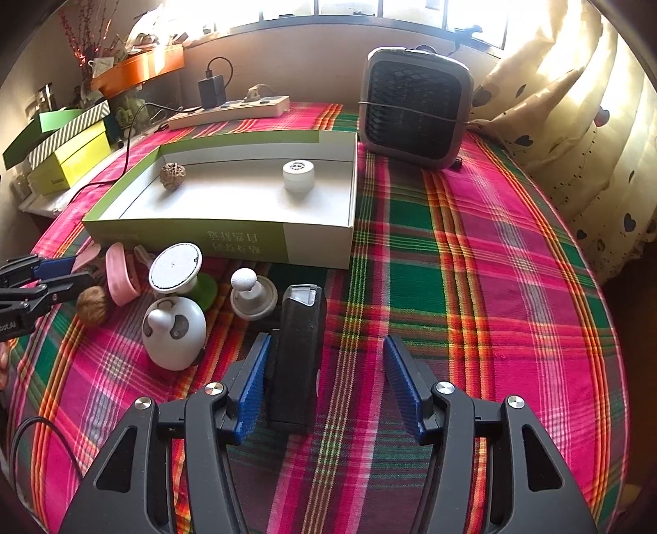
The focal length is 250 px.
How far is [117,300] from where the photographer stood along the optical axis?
4.82 inches

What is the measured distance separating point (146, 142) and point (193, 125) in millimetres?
108

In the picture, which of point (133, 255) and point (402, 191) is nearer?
point (133, 255)

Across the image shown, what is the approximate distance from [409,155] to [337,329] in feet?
0.680

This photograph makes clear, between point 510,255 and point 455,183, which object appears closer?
point 510,255

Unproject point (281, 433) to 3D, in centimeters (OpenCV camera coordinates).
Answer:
(-2.0, 7.2, 9.8)

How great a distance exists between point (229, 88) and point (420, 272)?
0.652 meters

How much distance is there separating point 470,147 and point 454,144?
0.182m

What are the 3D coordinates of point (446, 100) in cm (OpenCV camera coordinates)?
(11.5, -16.8, 17.9)

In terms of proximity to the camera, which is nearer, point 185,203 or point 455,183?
point 185,203

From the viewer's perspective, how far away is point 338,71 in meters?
0.423

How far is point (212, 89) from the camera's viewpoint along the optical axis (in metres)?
0.346

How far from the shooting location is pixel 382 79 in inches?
7.55

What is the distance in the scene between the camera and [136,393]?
0.331ft

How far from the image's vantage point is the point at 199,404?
65mm

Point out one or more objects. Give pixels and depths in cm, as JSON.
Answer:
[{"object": "white knobbed holder", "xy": [252, 298], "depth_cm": 12.2}, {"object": "small white jar", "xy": [299, 175], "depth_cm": 19.4}, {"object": "charger", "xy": [212, 92], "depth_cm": 35.0}, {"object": "dark fan heater", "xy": [414, 106], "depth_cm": 19.8}, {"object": "shallow green-and-white box", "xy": [246, 242], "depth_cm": 14.5}, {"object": "dark walnut", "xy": [172, 175], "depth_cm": 20.2}]

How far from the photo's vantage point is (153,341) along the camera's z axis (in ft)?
0.349

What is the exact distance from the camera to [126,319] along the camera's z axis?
129 mm
